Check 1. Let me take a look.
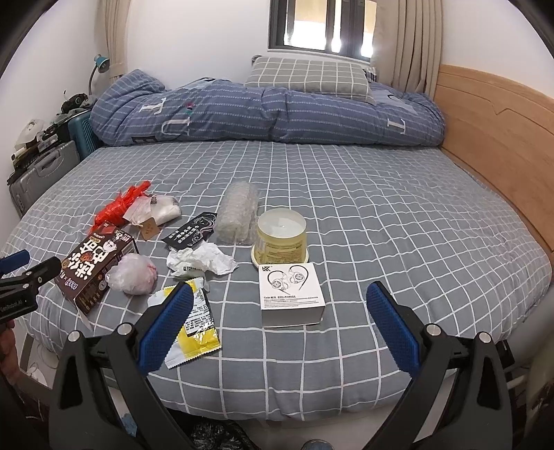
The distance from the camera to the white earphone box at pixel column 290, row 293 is 22.7 centimeters.
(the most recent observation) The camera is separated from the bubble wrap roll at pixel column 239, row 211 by 34.5 centimeters.
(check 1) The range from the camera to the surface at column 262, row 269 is 25.5 centimeters.
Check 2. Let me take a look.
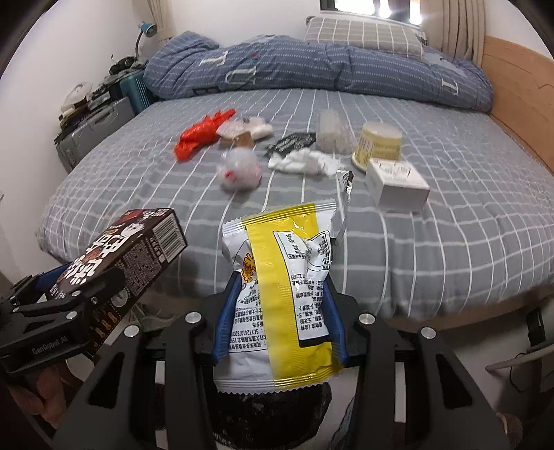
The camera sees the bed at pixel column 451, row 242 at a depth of 21.5 centimeters.
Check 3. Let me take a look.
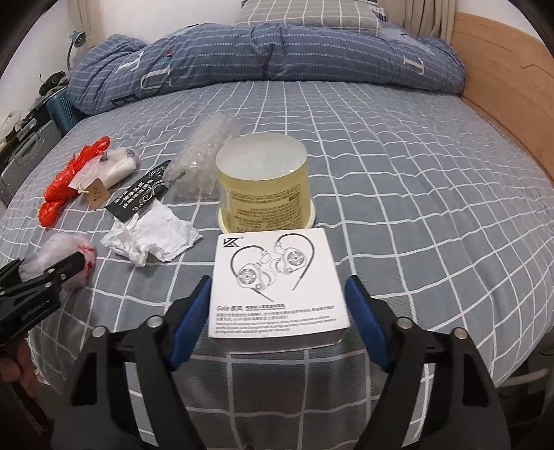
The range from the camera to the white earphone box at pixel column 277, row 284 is 11.0 centimeters.
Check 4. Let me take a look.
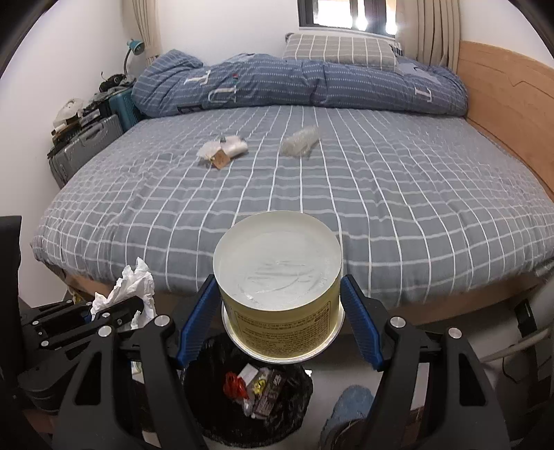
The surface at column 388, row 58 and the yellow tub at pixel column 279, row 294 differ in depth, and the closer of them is the yellow tub at pixel column 279, row 294.
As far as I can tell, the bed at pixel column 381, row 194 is 33.7 centimeters from the camera.
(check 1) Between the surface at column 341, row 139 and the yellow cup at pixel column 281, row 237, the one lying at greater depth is the surface at column 341, row 139.
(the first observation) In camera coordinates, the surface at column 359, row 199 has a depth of 47.2 centimeters.
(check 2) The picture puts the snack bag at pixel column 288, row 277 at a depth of 9.6 centimeters.
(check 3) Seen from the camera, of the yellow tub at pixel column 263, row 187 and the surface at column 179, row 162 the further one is the surface at column 179, row 162.
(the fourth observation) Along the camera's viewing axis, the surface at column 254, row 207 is 31.8 centimeters out.
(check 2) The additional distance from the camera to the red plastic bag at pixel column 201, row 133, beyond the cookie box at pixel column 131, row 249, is 23.7 centimeters.
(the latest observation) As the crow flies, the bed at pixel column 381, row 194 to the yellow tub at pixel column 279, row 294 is 31.4 centimeters.
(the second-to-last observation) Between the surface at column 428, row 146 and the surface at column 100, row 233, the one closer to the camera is the surface at column 100, row 233.
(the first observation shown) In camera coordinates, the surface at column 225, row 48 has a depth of 90.1 centimeters.
